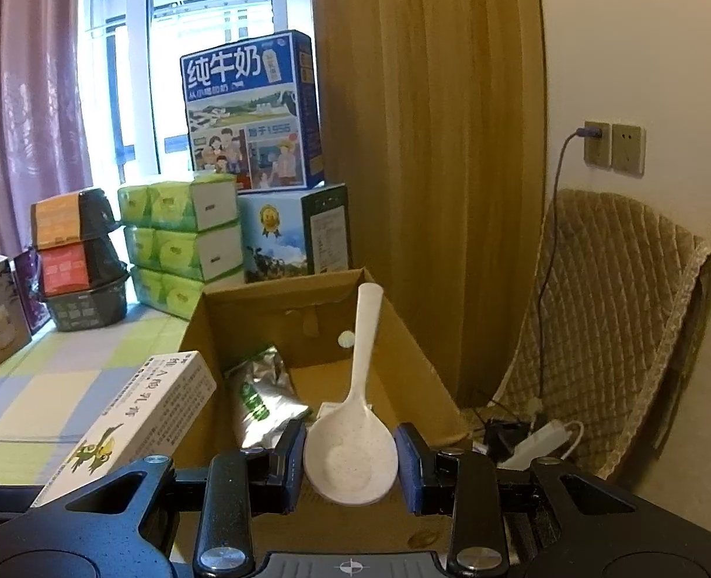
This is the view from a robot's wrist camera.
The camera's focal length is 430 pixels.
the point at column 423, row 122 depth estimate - 83 cm
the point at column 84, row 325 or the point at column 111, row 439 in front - The point at column 111, row 439
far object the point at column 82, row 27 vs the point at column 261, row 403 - The point at column 82, row 27
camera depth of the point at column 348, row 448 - 14 cm
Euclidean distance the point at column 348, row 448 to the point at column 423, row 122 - 80 cm
